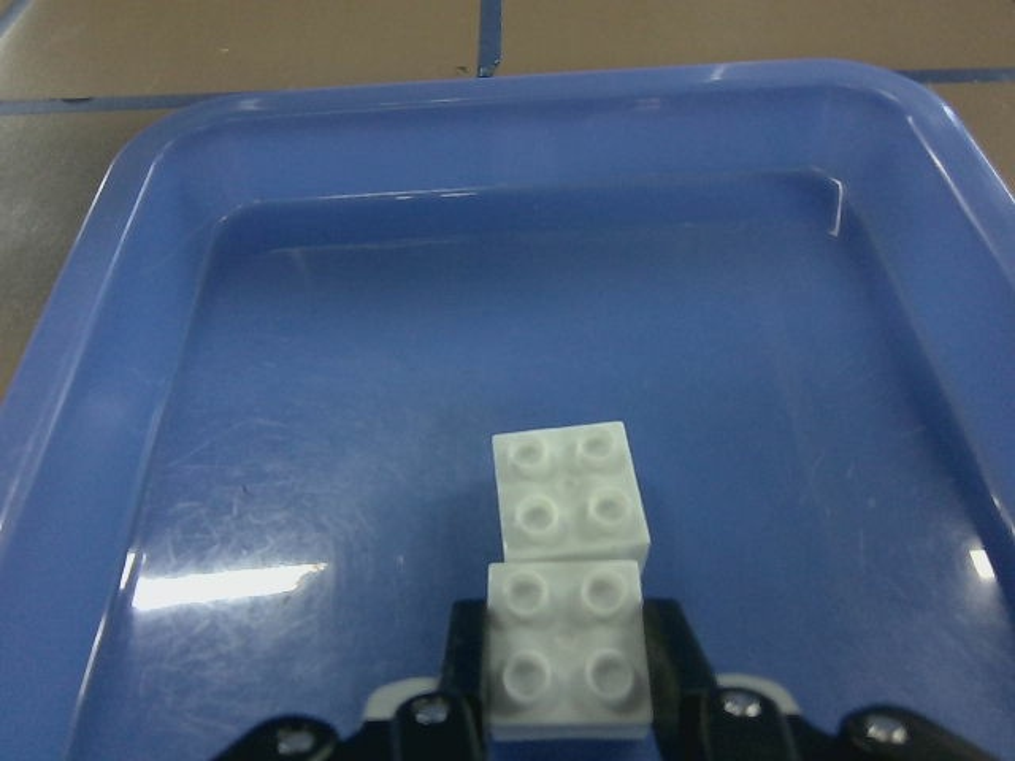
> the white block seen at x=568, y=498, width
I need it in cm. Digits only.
3.1
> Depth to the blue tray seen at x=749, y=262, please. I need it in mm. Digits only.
234
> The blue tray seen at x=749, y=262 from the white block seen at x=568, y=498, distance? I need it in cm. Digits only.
11.4
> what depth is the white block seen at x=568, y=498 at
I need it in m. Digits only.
0.164
